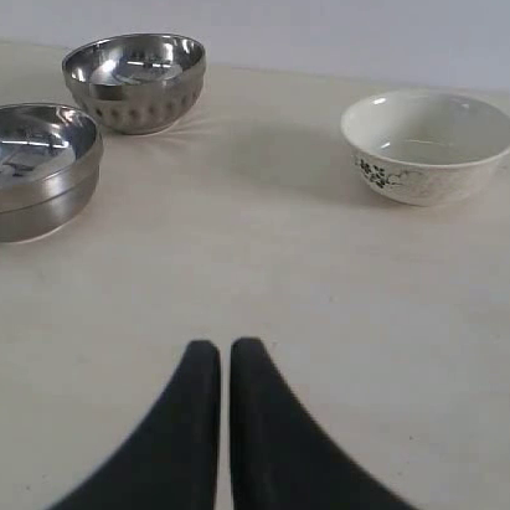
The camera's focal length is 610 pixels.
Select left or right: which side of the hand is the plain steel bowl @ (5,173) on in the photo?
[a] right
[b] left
b
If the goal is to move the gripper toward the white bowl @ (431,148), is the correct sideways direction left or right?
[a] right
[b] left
a
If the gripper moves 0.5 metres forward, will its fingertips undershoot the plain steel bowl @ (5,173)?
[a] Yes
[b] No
b
